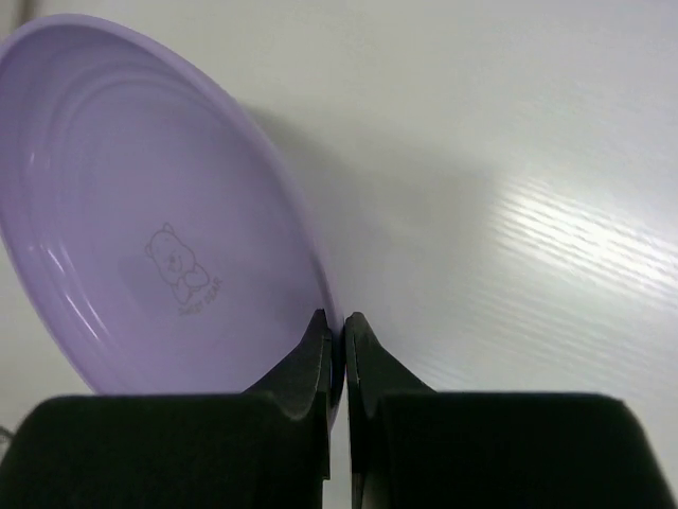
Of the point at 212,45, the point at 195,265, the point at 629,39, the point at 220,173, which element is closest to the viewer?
the point at 220,173

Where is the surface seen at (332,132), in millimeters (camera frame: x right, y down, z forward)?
(-9, -78, 255)

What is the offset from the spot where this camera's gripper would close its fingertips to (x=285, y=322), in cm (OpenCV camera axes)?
(-2.2, 0.4, 1.8)

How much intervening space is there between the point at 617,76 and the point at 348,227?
164 mm

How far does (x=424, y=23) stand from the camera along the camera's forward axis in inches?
9.19

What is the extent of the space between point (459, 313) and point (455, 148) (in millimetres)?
94

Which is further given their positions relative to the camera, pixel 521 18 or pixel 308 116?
pixel 308 116

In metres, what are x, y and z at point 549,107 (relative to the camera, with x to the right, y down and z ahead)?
(0.108, -0.081, 0.221)

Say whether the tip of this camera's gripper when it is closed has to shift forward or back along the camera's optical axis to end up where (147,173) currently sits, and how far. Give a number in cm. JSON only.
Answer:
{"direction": "forward", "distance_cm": 1.9}

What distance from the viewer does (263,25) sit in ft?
0.851

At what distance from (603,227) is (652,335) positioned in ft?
0.206

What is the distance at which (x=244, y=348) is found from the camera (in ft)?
0.589

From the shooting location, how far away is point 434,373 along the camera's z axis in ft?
0.822

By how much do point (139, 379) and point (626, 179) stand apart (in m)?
0.268

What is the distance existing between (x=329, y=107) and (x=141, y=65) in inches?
4.97

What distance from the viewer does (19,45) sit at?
0.150 metres

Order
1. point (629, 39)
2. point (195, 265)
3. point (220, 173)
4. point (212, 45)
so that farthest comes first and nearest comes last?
point (212, 45), point (629, 39), point (195, 265), point (220, 173)

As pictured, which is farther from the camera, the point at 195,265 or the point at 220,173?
the point at 195,265

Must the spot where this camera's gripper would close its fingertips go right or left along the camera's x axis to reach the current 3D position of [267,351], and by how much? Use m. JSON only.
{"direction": "left", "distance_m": 0.030}

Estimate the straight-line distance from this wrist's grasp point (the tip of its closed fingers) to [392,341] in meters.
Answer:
0.116

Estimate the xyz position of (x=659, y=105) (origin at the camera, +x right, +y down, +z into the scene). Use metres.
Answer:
(0.158, -0.078, 0.208)

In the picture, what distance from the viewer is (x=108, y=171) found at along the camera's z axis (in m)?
0.175

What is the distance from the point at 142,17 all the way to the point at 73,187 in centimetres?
16.7

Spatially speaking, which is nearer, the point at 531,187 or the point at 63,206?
the point at 63,206

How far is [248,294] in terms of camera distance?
17.1 centimetres

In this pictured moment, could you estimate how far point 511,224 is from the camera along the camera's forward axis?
0.763 ft

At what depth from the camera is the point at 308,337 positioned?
0.114 m
